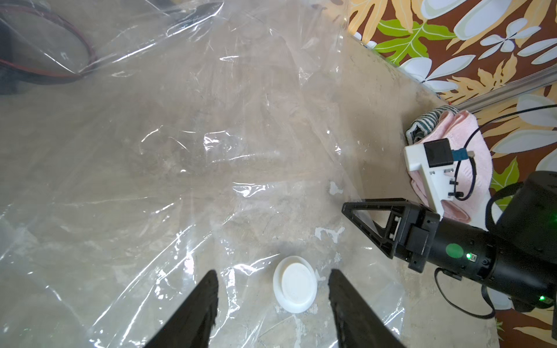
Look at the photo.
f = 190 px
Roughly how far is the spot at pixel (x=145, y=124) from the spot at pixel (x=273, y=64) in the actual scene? 7.9 inches
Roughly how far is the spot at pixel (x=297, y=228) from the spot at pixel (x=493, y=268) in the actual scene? 8.1 inches
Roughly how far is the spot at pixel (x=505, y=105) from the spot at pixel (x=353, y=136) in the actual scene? 24.8 inches
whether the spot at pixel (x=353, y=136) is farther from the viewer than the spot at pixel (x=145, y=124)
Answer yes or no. yes
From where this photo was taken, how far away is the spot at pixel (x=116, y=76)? 8.0 inches
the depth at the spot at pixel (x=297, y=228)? 10.6 inches
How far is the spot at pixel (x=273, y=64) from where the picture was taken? 12.1 inches
